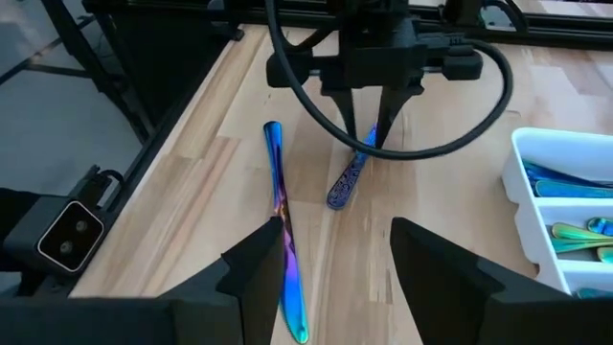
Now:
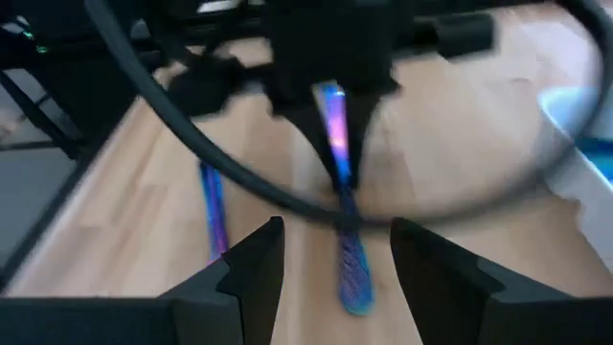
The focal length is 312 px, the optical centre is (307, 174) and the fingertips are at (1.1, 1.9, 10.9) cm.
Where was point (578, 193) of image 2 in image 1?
[518, 198]
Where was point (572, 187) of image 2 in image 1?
[516, 194]
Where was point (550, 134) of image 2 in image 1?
[512, 159]
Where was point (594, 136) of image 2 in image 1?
[544, 166]
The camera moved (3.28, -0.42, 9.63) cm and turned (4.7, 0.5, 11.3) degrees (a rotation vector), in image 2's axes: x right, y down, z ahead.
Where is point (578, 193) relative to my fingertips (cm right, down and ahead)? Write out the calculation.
Match in image 1: (518, 198)
Lens distortion: small
Without the rotation = (518, 198) rotated by (-4.7, -0.5, -11.3) degrees = (518, 182)
Disparity in x = 518 - 578 = -60 px
Pixels from centre = 518 - 307 = 211 px
Depth = (focal length * move right - pixels from centre * move ahead) / disparity = (312 * 3.28 - 211 * 9.63) / (-60) = (1023.36 - 2031.93) / (-60) = -1008.57 / (-60) = 16.8 cm
Right of the camera ~ 14.8 cm
Down from the camera ~ 1.0 cm
Offset = (right, down, depth) - fingertips = (14.8, 1.0, 16.8) - (1.1, 1.9, 10.9) = (13.7, -0.9, 5.9) cm
If I closed now, would that point be between the fingertips? no
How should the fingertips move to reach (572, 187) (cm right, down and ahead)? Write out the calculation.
Match in image 1: (516, 194)
Lens distortion: small
Without the rotation = (516, 194) rotated by (-4.7, -0.5, -11.3) degrees = (515, 178)
Disparity in x = 515 - 572 = -57 px
Pixels from centre = 515 - 307 = 208 px
Depth = (focal length * move right - pixels from centre * move ahead) / disparity = (312 * 3.28 - 208 * 9.63) / (-57) = (1023.36 - 2003.04) / (-57) = -979.68 / (-57) = 17.2 cm
Right of the camera ~ 14.8 cm
Down from the camera ~ 0.7 cm
Offset = (right, down, depth) - fingertips = (14.8, 0.7, 17.2) - (1.1, 1.9, 10.9) = (13.7, -1.2, 6.3) cm
If I closed now, would that point be between the fingertips? no
